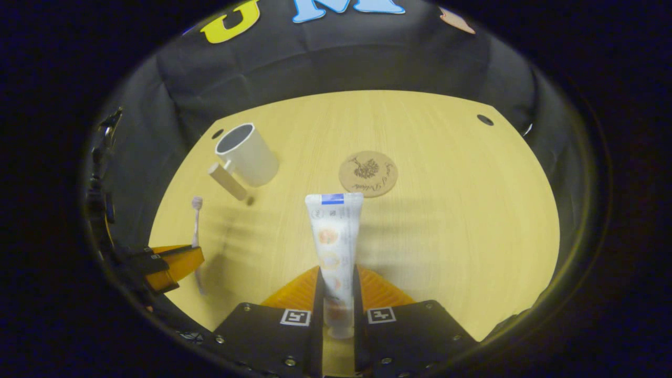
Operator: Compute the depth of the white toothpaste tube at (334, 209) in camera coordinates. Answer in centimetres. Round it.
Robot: 11 cm
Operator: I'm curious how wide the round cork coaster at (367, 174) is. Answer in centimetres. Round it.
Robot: 9 cm
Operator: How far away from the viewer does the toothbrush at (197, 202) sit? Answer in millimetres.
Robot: 163 mm
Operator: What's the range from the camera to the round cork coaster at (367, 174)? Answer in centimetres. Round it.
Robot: 24 cm
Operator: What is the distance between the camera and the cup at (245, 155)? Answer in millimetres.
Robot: 213 mm
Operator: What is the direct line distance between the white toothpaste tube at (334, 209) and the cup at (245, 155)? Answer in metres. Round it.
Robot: 0.18 m
